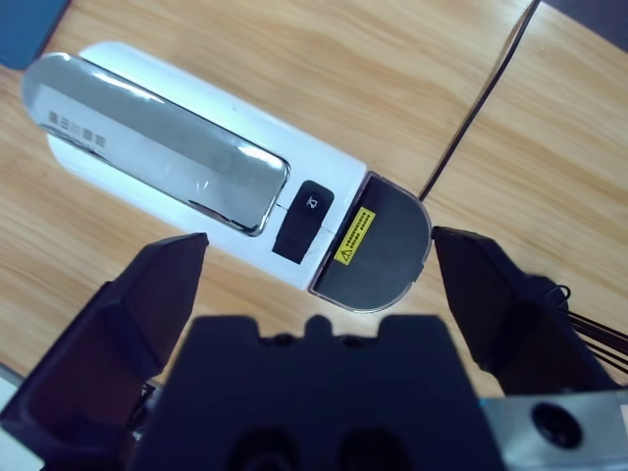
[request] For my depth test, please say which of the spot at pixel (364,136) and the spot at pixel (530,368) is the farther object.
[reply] The spot at pixel (364,136), I'd say.
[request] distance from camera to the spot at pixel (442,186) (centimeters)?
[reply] 37.6 centimeters or so.
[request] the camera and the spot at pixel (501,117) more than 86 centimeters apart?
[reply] Nope.
